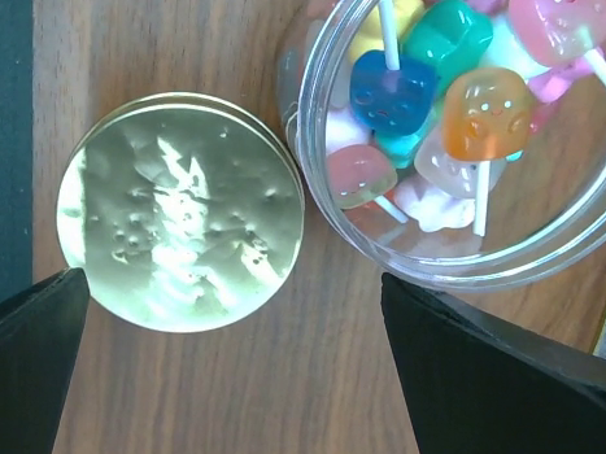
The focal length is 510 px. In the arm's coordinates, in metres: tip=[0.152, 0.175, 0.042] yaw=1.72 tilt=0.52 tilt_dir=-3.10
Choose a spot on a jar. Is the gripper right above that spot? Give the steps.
Jar: pixel (432, 271)
Spot straight below the gripper: (227, 240)
Offset right in the picture ≈ 0.050 m
Offset up in the picture ≈ 0.011 m (as if seen from straight overhead; perspective puts the point's pixel below the landing spot)
Picture right, in the arm's axes = (cos(yaw), sin(yaw)) = (cos(1.72), sin(1.72)) = (-0.149, 0.989)
Picture up, in the arm's axes = (-sin(yaw), cos(yaw)) = (-0.989, -0.149)
Move = offset right * picture right + offset up * picture up = 0.050 * (-0.149, 0.989) + 0.011 * (-0.989, -0.149) = (-0.018, 0.048) m
Goal = tip + move = (0.152, 0.175) + (-0.018, 0.048) = (0.134, 0.223) m
Distance to move = sqrt((-0.018)^2 + 0.048^2) = 0.051 m
Lined up (within 0.02 m)? 0.051 >= 0.02, so no
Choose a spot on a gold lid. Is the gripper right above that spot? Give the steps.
Gold lid: pixel (181, 210)
Spot straight below the gripper: (227, 240)
Offset right in the picture ≈ -0.015 m
Offset up in the picture ≈ 0.011 m
Picture right, in the arm's axes = (cos(yaw), sin(yaw)) = (cos(1.72), sin(1.72)) = (-0.149, 0.989)
Picture up, in the arm's axes = (-sin(yaw), cos(yaw)) = (-0.989, -0.149)
Move = offset right * picture right + offset up * picture up = -0.015 * (-0.149, 0.989) + 0.011 * (-0.989, -0.149) = (-0.009, -0.016) m
Goal = tip + move = (0.152, 0.175) + (-0.009, -0.016) = (0.143, 0.159) m
Distance to move = sqrt((-0.009)^2 + (-0.016)^2) = 0.018 m
Lined up (within 0.02 m)? 0.018 < 0.02, so yes
